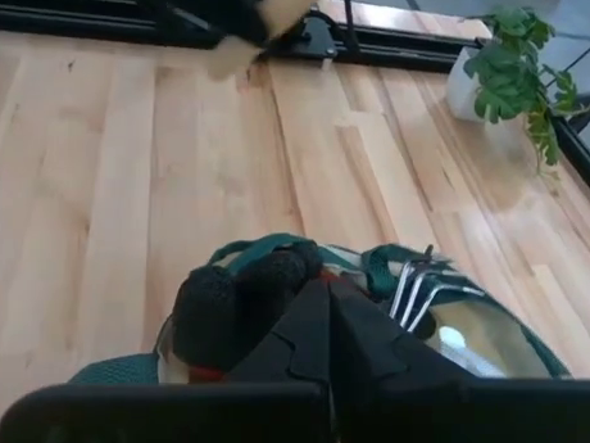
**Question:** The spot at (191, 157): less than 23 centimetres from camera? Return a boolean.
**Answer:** false

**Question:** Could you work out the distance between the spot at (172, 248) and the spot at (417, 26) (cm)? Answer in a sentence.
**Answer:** The direct distance between the spot at (172, 248) and the spot at (417, 26) works out to 53.9 centimetres.

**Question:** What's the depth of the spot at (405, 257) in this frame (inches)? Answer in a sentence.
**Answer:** Measured from the camera, the spot at (405, 257) is 9.4 inches away.

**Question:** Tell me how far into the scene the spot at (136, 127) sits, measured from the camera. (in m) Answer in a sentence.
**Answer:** The spot at (136, 127) is at a depth of 0.414 metres.

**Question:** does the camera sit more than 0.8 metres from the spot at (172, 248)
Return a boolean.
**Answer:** false

